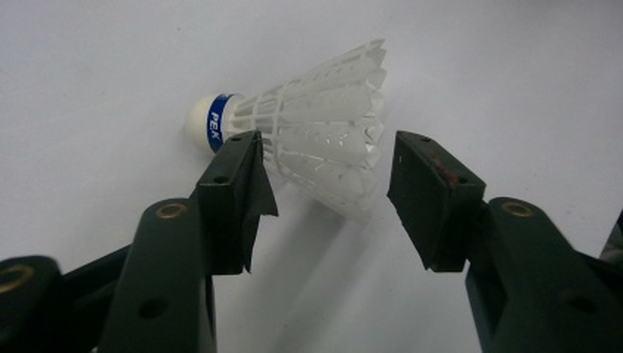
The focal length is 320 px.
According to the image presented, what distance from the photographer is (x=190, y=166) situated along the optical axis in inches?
5.50

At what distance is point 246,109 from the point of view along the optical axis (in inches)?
4.47

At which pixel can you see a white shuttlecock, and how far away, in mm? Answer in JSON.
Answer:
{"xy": [312, 125], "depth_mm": 89}

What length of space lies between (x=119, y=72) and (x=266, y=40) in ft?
0.229

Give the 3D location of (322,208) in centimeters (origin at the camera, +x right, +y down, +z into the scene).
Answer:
(0.5, 1.4, 13.9)

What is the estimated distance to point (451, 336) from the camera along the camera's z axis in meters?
0.131

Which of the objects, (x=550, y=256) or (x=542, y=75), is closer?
(x=550, y=256)

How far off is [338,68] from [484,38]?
10.7 cm

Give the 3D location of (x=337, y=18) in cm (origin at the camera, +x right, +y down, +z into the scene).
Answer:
(1.3, -7.8, 15.7)

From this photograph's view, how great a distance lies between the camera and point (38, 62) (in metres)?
0.146

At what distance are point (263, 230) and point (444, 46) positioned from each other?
12.5 centimetres

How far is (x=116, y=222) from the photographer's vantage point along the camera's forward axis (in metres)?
0.134

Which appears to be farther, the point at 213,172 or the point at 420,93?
the point at 420,93

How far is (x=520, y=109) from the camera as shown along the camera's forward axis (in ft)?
0.501

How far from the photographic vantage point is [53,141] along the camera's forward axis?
5.47 inches

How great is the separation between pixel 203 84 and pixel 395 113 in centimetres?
9.1

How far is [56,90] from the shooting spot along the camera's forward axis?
14.3 cm

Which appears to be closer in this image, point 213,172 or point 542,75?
point 213,172
